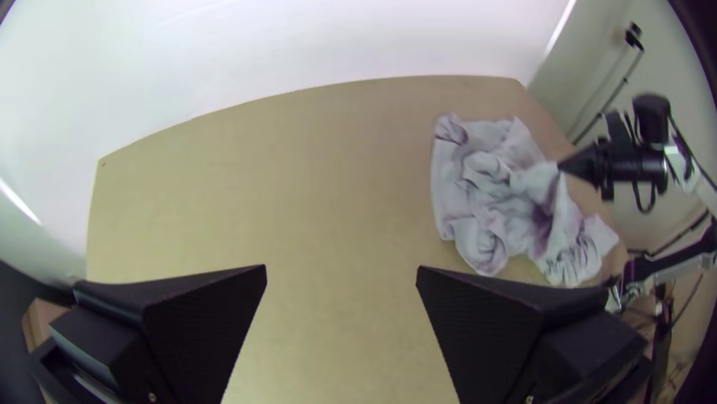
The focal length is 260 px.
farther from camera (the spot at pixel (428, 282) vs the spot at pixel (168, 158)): the spot at pixel (168, 158)
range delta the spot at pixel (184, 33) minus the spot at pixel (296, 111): -16.3 centimeters
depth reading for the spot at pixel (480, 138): 44.3 centimeters
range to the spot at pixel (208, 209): 34.6 centimeters
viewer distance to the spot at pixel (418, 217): 37.3 centimeters
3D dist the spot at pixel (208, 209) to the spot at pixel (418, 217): 31.2 centimeters
